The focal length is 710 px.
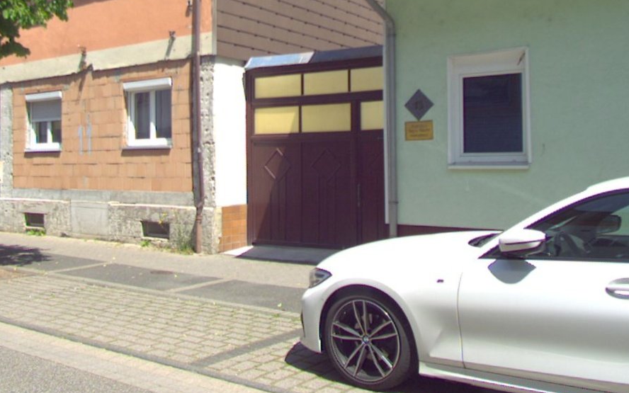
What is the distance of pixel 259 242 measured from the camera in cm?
1256

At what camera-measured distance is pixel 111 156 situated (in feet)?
42.7

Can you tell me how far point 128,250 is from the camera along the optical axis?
11885 mm

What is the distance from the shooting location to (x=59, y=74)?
45.3 ft

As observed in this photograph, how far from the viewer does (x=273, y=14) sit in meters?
13.0

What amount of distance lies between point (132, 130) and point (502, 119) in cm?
683

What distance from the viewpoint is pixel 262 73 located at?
1217 centimetres

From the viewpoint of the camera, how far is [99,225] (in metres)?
13.1

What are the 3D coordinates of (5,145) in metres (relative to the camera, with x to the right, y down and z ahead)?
(-6.83, -1.08, 14.92)

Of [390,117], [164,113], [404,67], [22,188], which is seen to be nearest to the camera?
[404,67]

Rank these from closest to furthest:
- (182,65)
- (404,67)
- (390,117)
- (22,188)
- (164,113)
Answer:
(404,67) < (390,117) < (182,65) < (164,113) < (22,188)

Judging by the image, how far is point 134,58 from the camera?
12529 millimetres

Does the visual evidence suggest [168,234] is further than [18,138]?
No

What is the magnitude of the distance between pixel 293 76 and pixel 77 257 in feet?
15.0

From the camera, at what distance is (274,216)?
12.2 m

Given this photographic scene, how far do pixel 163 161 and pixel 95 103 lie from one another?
215 centimetres

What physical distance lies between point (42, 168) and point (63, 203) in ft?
3.42

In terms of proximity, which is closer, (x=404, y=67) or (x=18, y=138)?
(x=404, y=67)

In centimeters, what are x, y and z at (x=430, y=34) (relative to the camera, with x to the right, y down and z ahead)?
(151, -209, 948)

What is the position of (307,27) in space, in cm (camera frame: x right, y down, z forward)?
(-16, -328, 1395)

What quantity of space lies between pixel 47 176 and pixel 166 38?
4.24 m

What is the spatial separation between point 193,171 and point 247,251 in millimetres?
1605

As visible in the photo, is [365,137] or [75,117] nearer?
[365,137]
